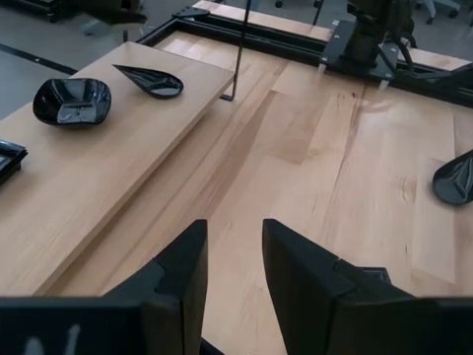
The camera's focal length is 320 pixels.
If this photo were flipped top-to-bottom, on which side of centre would the glossy black teardrop plate at x=456, y=183 be: right or left?
right
Suppose a fan blew on the glossy black teardrop plate at x=456, y=183 from the side that faces the centre of the picture. Which way would it get pushed, right or left?
right
